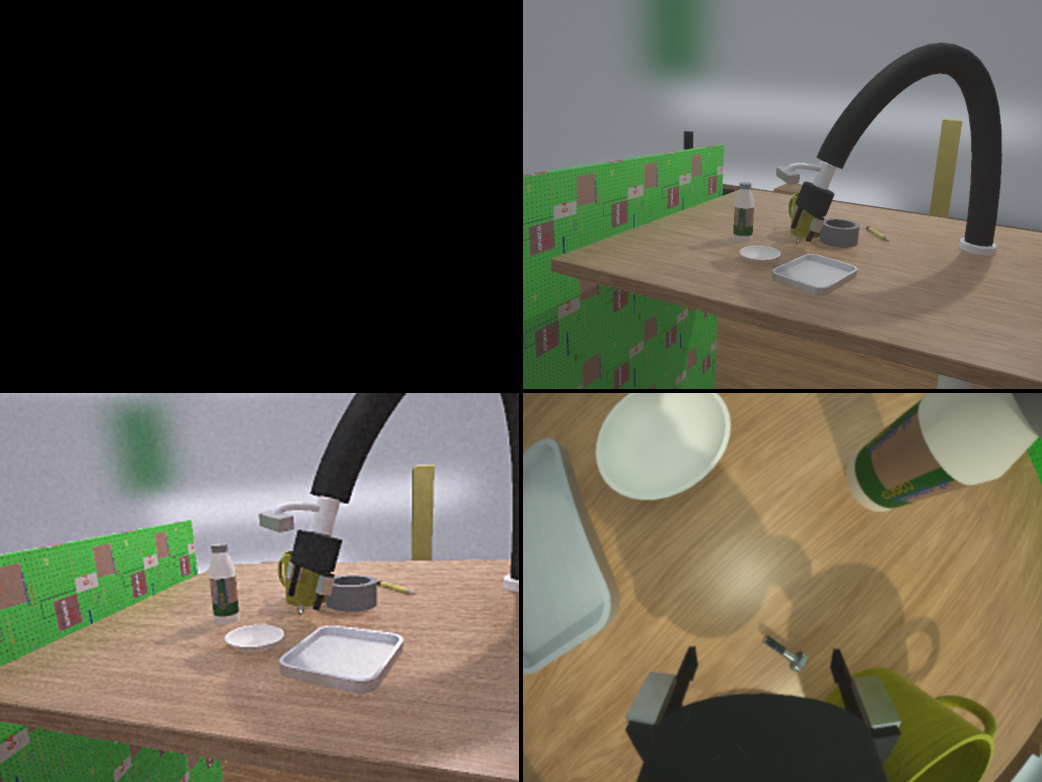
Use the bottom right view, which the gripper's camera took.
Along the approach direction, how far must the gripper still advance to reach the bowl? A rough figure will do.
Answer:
5 cm
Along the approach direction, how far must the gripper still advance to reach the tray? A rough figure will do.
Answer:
2 cm
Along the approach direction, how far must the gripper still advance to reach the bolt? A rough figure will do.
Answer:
2 cm
